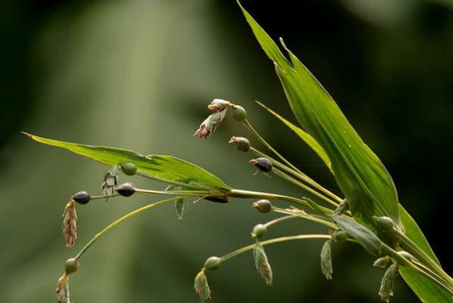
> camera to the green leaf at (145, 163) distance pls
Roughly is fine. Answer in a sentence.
From the lens, the green leaf at (145, 163) is about 0.68 m away.
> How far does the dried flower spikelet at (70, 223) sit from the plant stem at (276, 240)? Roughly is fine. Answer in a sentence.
The 3D distance between the plant stem at (276, 240) and the dried flower spikelet at (70, 223) comes to 0.11 m.
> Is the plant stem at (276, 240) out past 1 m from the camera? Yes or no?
No.
